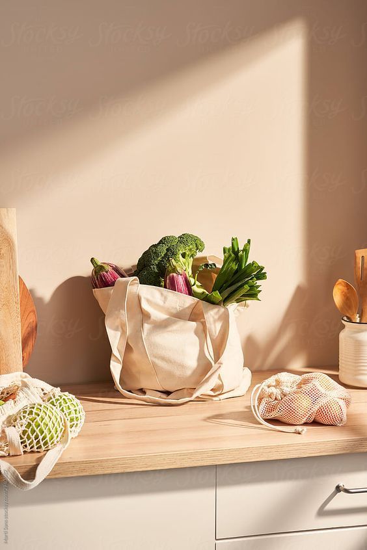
Q: I'd like to know the width of the wooden spoon at <345, 299>. Report lengths in m.
A: 0.06 m
Q: Estimate depth: the wooden spoon at <345, 299>. Report lengths in m.
A: 2.09 m
Q: How long do you think the canvas tote bag at <171, 344> is, in m?
A: 0.40 m
